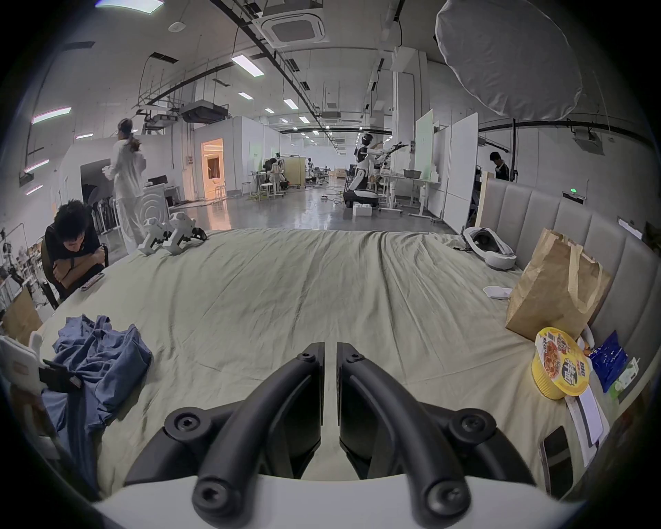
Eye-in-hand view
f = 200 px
### Is the spot at pixel (428, 241) nearer the camera than the spot at pixel (426, 138), or is it the reverse? Answer in a sentence.
Between the spot at pixel (428, 241) and the spot at pixel (426, 138), the one that comes first in depth is the spot at pixel (428, 241).

### From this vantage point, how far off is the spot at pixel (299, 199)? (in cm) Answer in a sentence.
The camera sees the spot at pixel (299, 199) at a depth of 491.7 centimeters.

### Tell which is farther away: the spot at pixel (167, 300) or the spot at pixel (232, 353). Answer in a sentence.
Between the spot at pixel (167, 300) and the spot at pixel (232, 353), the object deeper in the scene is the spot at pixel (167, 300).

### Which is farther away in this picture, the spot at pixel (421, 287) or the spot at pixel (354, 267)? Answer in a sentence.
Depth comparison of the spot at pixel (421, 287) and the spot at pixel (354, 267): the farther is the spot at pixel (354, 267).

### distance the spot at pixel (421, 287) and the spot at pixel (167, 300)
(in cm) Answer in a sentence.
In the real scene, the spot at pixel (421, 287) and the spot at pixel (167, 300) are separated by 69.6 centimeters, point to point.

